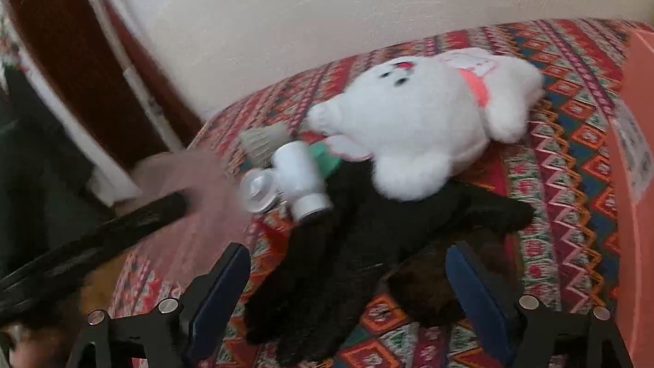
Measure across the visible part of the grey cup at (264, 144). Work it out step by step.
Real size ≈ 6.7 cm
Edge pixels: (244, 153), (291, 134)
Apparent size = √((291 - 244)² + (153 - 134)²) = 51 px
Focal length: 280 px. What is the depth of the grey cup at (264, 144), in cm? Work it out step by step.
Depth = focal length × real size / apparent size = 280 × 6.7 / 51 = 36.8 cm
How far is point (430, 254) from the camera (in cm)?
16.7
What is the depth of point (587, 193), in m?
0.176
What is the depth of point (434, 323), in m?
0.162
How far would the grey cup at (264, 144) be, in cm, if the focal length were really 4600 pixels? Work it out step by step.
Depth = focal length × real size / apparent size = 4600 × 6.7 / 51 = 604.3 cm
